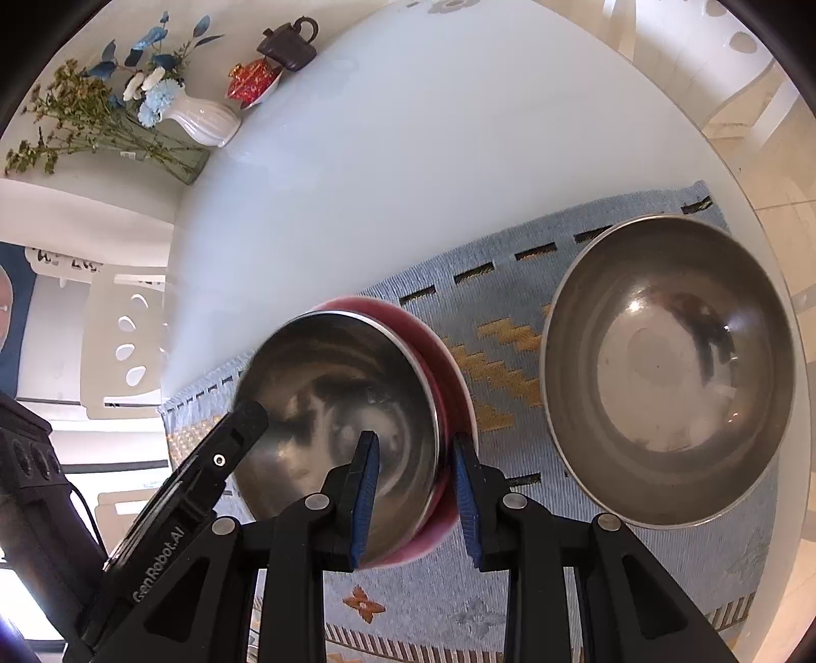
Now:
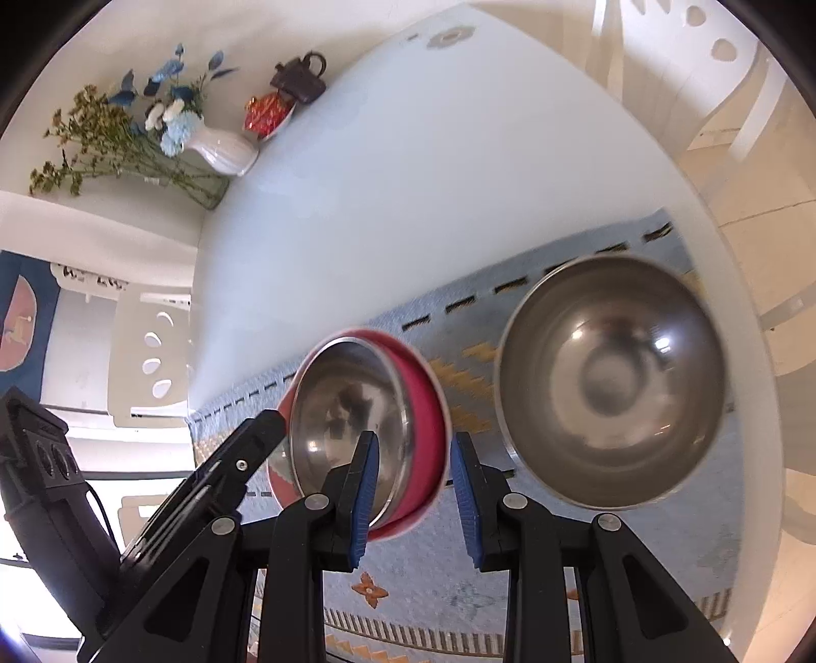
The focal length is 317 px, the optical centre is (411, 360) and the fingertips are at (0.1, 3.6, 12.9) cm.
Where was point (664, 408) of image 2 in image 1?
[725, 402]
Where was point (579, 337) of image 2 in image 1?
[631, 314]
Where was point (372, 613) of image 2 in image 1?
[367, 628]
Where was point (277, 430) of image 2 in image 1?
[257, 423]
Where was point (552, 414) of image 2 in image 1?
[600, 408]
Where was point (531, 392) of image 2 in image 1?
[579, 381]
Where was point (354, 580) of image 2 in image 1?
[345, 593]
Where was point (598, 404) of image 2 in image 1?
[652, 396]
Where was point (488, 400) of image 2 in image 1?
[509, 389]
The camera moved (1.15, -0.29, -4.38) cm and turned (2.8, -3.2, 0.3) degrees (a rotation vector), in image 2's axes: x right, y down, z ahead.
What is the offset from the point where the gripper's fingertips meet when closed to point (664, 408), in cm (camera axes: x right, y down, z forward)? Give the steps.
In image 1: (725, 402)
Lens distortion: too large to triangulate
Estimated depth ≈ 12.2 cm
Right of the camera ≈ 13.0 cm
Down from the camera ≈ 2.4 cm
Offset = (right, down, depth) − fingertips = (13.0, 2.4, 12.2) − (0.1, 3.6, 12.9) = (12.9, -1.2, -0.7) cm
If I closed now, would that point be between the fingertips? no
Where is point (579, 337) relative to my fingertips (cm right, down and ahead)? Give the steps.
In image 1: (631, 314)
Lens distortion: too large to triangulate
Estimated depth ≈ 15.3 cm
Right of the camera ≈ 9.0 cm
Down from the camera ≈ -1.3 cm
Offset = (right, down, depth) − fingertips = (9.0, -1.3, 15.3) − (0.1, 3.6, 12.9) = (8.9, -4.9, 2.4) cm
If I closed now, would that point be between the fingertips? no
